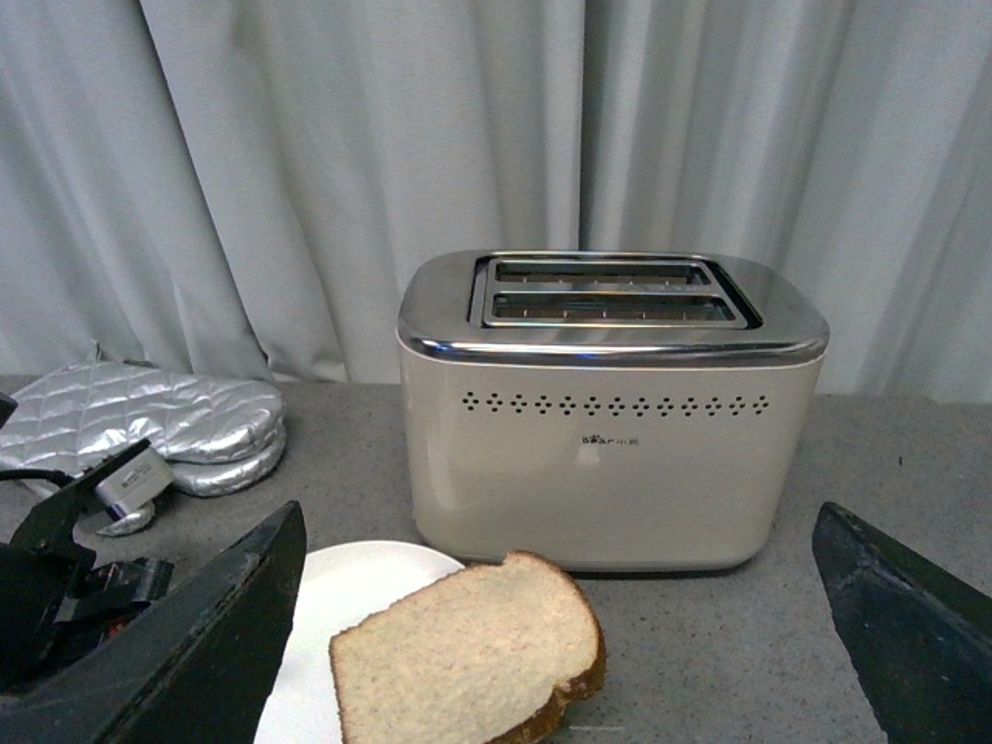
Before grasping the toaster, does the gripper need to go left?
No.

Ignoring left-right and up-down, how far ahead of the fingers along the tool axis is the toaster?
About 21.4 centimetres.

